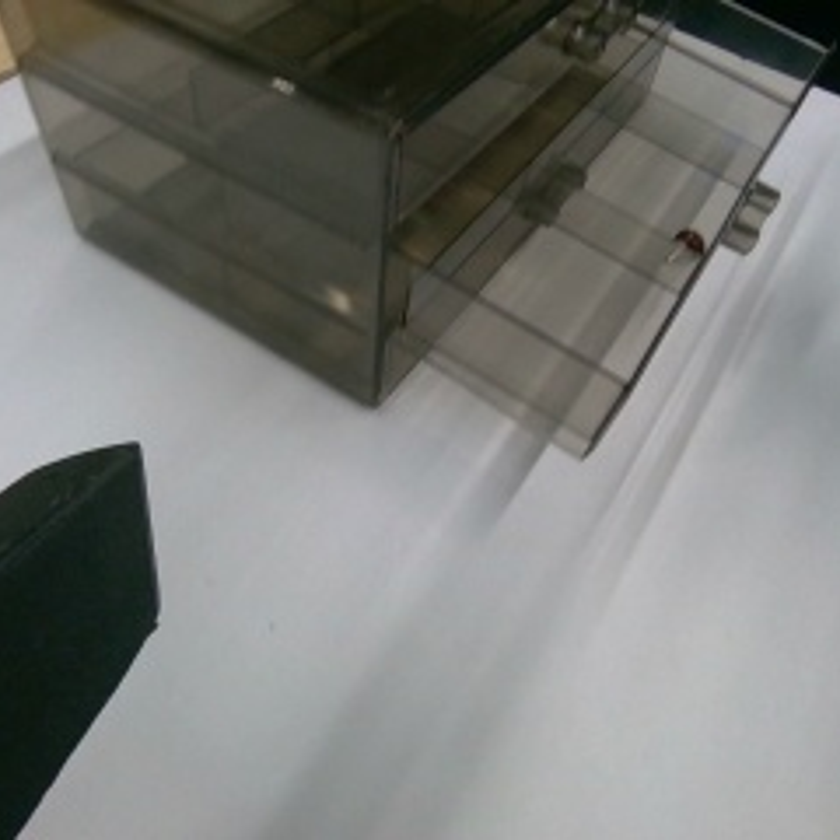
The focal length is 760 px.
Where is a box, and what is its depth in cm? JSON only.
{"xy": [421, 180], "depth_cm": 19.0}
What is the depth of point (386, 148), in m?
0.169
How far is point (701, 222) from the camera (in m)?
0.330
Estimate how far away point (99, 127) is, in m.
0.222
